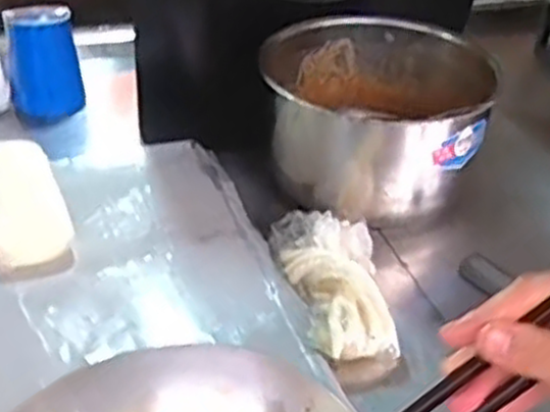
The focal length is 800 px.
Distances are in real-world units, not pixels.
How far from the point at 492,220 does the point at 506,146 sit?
0.106 m

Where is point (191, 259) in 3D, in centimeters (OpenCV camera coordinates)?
(-8.0, 5.2, 76.3)

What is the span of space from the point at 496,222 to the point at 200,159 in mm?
433

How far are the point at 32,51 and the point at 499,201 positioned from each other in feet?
2.045

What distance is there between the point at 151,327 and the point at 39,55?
1.400 ft

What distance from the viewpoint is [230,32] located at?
1.051m

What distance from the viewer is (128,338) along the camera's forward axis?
0.667 metres

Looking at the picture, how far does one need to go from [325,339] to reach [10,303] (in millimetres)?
277

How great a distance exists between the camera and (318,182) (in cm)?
80.8

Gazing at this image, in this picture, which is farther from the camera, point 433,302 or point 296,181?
point 296,181

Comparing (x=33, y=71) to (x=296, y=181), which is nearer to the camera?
(x=296, y=181)

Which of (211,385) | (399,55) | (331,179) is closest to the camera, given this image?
(211,385)

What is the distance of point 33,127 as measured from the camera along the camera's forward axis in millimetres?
991

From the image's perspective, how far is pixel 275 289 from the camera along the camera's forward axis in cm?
73.4

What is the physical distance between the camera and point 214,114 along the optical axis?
958 millimetres

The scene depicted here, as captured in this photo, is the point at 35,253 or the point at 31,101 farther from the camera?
the point at 31,101

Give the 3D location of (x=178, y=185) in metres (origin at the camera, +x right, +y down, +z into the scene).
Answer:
(-0.103, -0.021, 0.856)

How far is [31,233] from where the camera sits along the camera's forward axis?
748 millimetres

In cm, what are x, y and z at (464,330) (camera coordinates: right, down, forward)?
(8.6, 5.7, 35.5)

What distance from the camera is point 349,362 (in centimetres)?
67.5

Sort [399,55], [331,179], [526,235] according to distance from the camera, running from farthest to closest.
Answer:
1. [526,235]
2. [399,55]
3. [331,179]

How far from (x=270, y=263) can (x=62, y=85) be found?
38.5 cm

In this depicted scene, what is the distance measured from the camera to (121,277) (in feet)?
2.405
